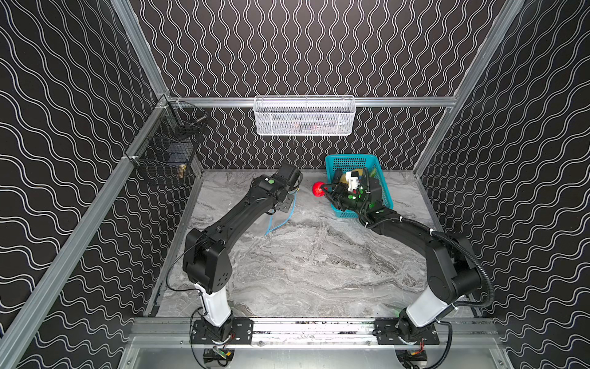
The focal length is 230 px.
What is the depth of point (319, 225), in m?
1.021
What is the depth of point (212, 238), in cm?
47.7
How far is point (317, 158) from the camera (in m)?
1.217
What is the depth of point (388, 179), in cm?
119.8
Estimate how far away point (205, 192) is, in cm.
113.8
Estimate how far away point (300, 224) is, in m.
1.029
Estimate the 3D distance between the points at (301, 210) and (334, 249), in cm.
23.9
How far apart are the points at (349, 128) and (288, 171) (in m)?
0.394
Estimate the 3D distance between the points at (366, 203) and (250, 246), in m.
0.515
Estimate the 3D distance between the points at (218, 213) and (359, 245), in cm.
64.5
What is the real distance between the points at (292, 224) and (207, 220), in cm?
38.6
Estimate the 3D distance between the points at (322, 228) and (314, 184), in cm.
23.8
